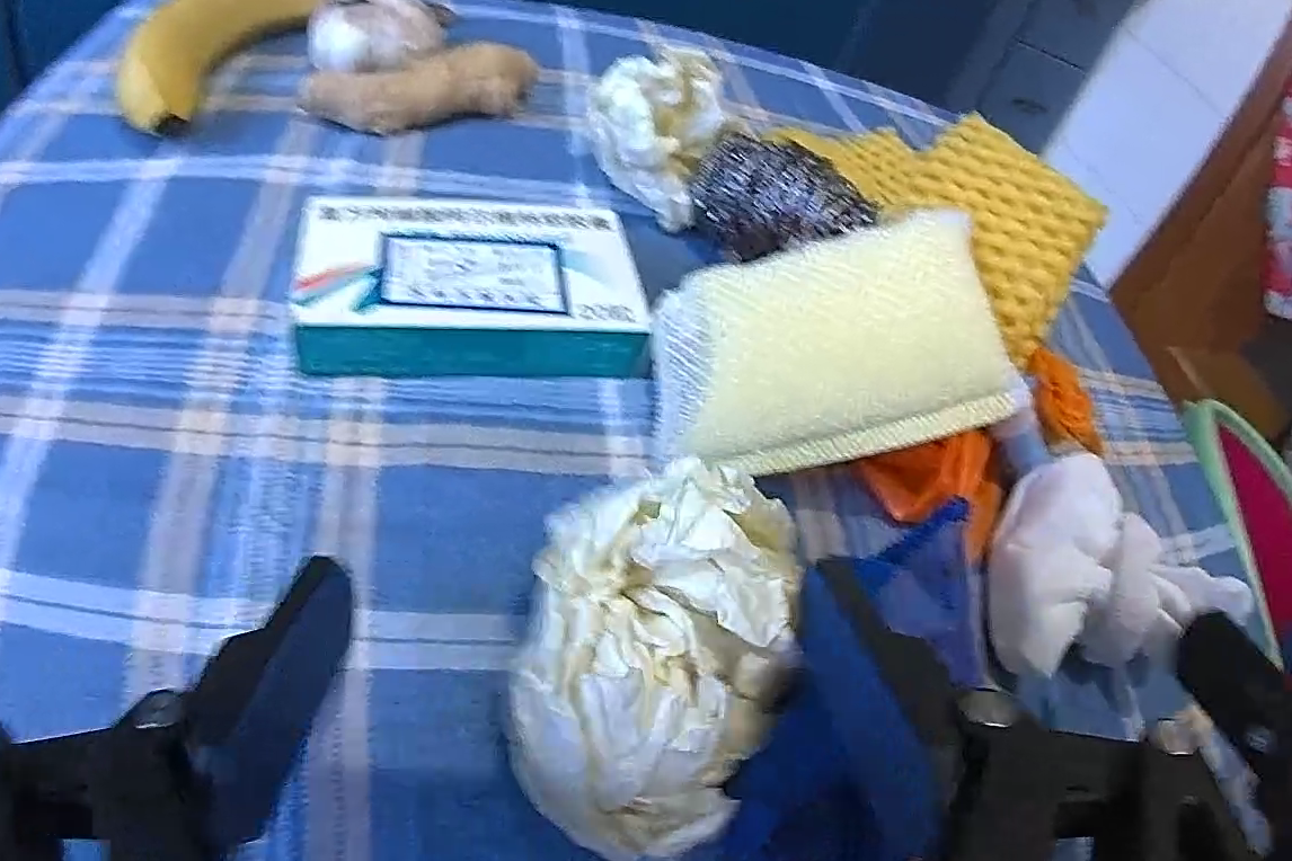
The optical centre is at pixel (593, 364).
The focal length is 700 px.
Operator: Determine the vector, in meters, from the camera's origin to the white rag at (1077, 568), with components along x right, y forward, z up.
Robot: (0.132, 0.146, -0.050)
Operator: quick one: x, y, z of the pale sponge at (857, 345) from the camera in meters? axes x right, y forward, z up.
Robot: (0.063, 0.151, 0.008)
